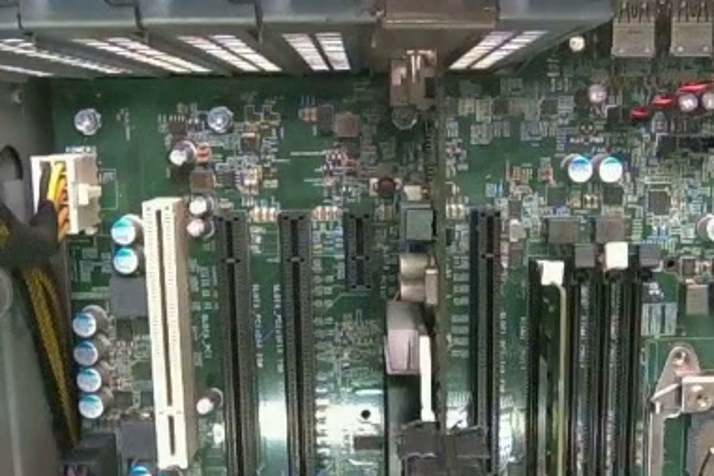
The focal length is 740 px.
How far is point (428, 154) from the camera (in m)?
0.233
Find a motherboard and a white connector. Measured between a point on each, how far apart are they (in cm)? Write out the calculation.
Motherboard: at (595, 268), depth: about 23.4 cm
White connector: at (165, 244), depth: about 22.7 cm
Offset in the image plane: about 13.4 cm
Depth offset = 23.4 - 22.7 = 0.7 cm
Straight-line distance = sqrt(offset in the image plane^2 + depth offset^2) = sqrt(13.4^2 + 0.7^2) = 13.4 cm
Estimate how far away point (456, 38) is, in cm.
14.6
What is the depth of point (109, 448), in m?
0.241
